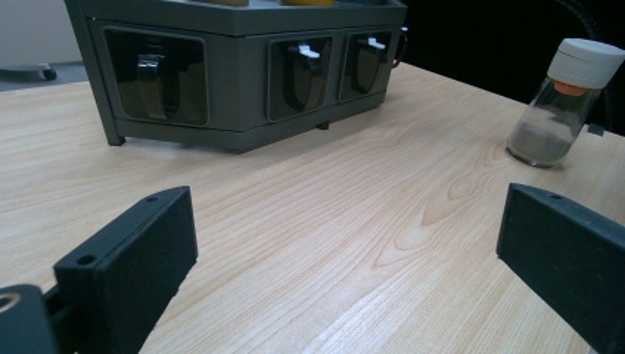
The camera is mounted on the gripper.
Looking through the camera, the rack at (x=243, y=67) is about 32.1 centimetres away.
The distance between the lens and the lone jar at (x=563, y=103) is 39.5 centimetres.
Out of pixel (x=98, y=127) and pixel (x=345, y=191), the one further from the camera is pixel (x=98, y=127).
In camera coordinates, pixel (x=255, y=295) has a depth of 23.0 centimetres.
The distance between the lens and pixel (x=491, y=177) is 40.1 centimetres.
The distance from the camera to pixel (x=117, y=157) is 35.4 centimetres.
